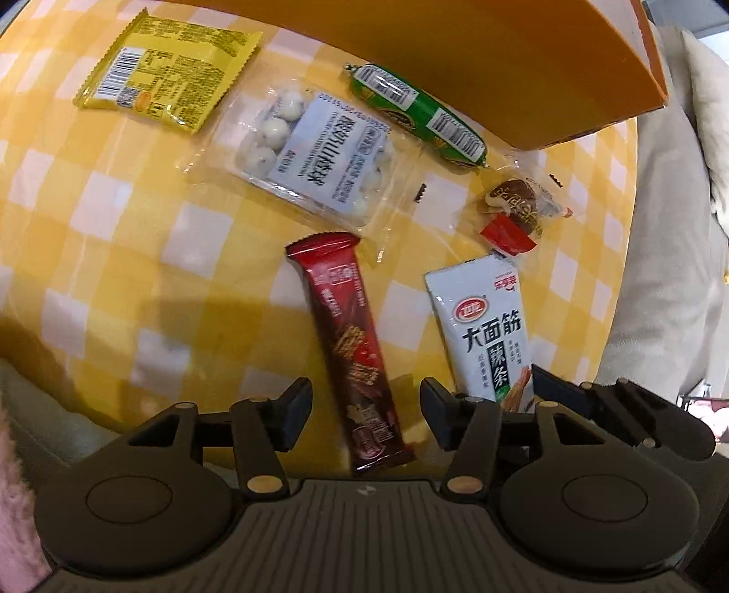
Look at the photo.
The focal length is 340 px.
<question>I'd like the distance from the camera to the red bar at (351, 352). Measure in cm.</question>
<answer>15.4 centimeters</answer>
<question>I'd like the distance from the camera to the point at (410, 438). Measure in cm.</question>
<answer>18.4 centimeters</answer>
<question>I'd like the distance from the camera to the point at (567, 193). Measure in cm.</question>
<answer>20.9 centimeters</answer>
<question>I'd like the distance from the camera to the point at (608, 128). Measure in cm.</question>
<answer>22.8 centimeters</answer>
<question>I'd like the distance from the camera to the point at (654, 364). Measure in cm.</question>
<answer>32.5 centimeters</answer>
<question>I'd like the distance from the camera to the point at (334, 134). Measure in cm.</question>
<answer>14.3 centimeters</answer>
